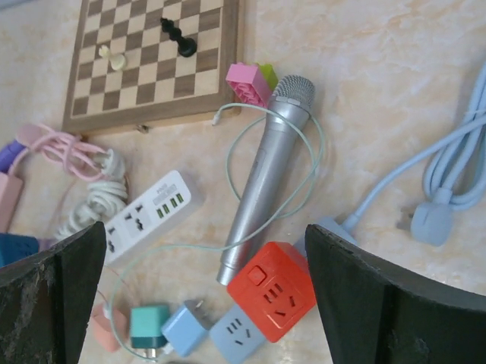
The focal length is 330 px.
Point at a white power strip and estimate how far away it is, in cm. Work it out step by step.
Location: (168, 202)
Edges: (132, 202), (159, 237)
Apparent size = sqrt((159 - 132)^2 + (237 - 202)^2) = 44 px
Physical size: about 5.5 cm
Depth = focal length * physical size / apparent size = 330 * 5.5 / 44 = 41.2 cm
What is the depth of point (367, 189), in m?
0.33
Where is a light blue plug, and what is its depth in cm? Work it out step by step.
Location: (186, 327)
Edges: (172, 344), (202, 312)
Apparent size = sqrt((202 - 172)^2 + (344 - 312)^2) = 44 px
Physical size: about 4.7 cm
Depth = focal length * physical size / apparent size = 330 * 4.7 / 44 = 35.2 cm
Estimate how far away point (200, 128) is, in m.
0.43
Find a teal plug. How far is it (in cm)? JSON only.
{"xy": [150, 316], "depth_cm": 37.4}
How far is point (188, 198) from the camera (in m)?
0.38
